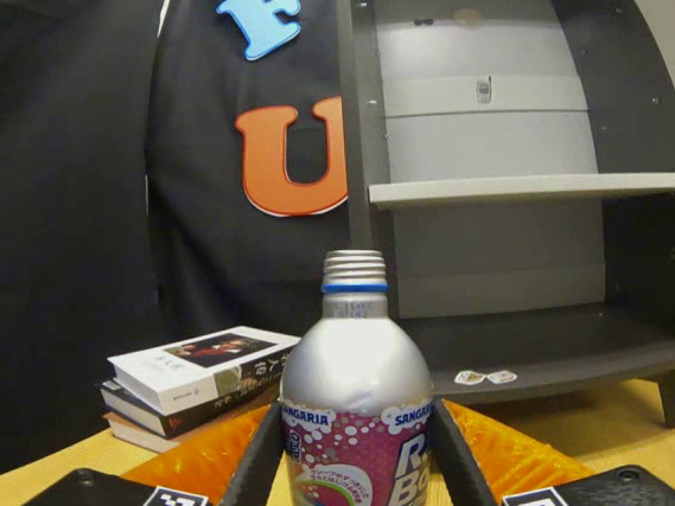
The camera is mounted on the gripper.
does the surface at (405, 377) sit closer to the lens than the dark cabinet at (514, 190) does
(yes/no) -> yes
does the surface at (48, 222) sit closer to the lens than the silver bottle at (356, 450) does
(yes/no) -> no
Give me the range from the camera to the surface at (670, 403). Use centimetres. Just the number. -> 26.8
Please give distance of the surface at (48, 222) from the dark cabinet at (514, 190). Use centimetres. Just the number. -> 80.8
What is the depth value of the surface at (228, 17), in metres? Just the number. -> 0.839
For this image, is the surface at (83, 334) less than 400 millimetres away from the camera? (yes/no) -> no
